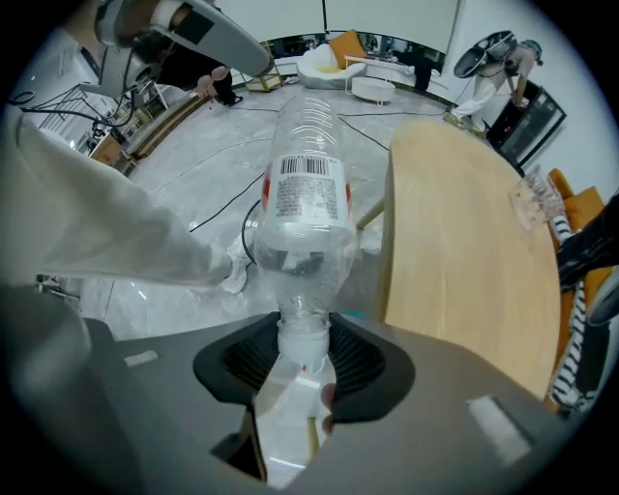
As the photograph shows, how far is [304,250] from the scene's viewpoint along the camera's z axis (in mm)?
90

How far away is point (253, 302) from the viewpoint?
1.830ft

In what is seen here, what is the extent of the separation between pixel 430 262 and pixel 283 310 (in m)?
0.138

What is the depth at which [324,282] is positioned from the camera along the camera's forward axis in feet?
0.309

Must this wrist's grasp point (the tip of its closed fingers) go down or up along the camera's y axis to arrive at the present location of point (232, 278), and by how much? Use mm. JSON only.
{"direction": "down", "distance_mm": 97}

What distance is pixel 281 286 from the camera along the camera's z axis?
0.318 ft

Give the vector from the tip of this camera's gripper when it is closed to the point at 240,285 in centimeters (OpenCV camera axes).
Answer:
(-27.0, 12.9, 46.4)

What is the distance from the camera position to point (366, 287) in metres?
0.528

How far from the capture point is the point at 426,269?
112 millimetres

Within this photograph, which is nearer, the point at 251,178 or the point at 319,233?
the point at 319,233

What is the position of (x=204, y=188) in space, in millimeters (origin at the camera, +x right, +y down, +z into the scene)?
(-685, -365, 837)

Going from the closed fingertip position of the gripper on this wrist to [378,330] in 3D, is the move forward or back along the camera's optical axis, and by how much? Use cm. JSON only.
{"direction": "back", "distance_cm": 3.3}

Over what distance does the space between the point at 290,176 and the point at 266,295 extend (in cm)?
55.6

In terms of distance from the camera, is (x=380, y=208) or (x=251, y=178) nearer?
(x=380, y=208)

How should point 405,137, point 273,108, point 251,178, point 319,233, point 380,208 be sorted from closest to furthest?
1. point 319,233
2. point 405,137
3. point 380,208
4. point 251,178
5. point 273,108

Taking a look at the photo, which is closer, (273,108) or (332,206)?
(332,206)

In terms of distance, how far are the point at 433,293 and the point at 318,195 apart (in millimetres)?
132

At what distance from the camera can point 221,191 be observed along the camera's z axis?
0.794 metres

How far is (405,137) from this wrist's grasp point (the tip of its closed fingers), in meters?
0.289

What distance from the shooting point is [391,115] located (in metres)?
0.964

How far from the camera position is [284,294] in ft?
0.316

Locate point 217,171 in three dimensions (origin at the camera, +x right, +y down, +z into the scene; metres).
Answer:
(-0.627, -0.497, 0.879)

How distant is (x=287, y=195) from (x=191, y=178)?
4.234ft

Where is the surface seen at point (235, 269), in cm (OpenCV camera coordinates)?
(-28.7, 10.9, 55.4)

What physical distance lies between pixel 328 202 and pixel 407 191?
0.380ft

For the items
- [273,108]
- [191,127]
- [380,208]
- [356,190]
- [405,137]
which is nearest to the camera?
[405,137]

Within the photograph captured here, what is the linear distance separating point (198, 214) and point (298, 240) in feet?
3.097
